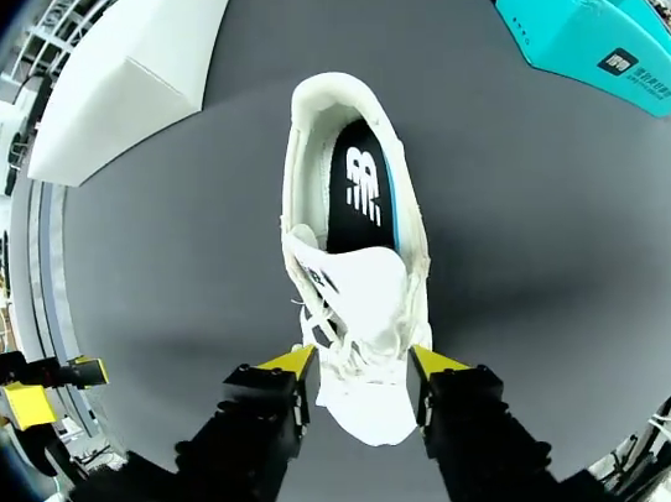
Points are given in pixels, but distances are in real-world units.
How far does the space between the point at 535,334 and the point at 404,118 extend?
0.854 ft

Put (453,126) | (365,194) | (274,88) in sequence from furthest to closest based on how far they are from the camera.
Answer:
(274,88) > (453,126) > (365,194)

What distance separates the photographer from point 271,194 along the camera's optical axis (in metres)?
0.242

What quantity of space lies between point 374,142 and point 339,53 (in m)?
0.152

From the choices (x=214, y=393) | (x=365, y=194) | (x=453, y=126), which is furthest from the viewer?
(x=214, y=393)

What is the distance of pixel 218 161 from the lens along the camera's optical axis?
0.252m

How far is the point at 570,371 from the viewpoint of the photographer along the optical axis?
0.191m

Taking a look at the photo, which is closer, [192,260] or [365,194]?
[365,194]

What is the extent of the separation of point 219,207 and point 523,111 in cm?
34.3

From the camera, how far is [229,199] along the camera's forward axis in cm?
25.0

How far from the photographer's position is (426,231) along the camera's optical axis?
0.722ft

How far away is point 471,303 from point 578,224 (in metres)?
0.161

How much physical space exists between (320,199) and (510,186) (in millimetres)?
182

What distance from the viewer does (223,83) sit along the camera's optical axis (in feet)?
0.825

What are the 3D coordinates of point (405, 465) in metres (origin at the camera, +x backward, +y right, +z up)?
(-0.227, 0.076, -0.261)

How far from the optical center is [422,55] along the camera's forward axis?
214 mm

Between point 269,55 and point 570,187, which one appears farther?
point 269,55

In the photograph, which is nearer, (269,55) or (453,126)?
(453,126)

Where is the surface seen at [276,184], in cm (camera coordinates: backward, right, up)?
(-24.1, -5.8, 6.3)

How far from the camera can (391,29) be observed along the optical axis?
218mm

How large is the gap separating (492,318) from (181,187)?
363mm

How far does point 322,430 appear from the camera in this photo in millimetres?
241

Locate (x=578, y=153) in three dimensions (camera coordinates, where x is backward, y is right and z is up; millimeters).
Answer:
(-185, 278, 116)
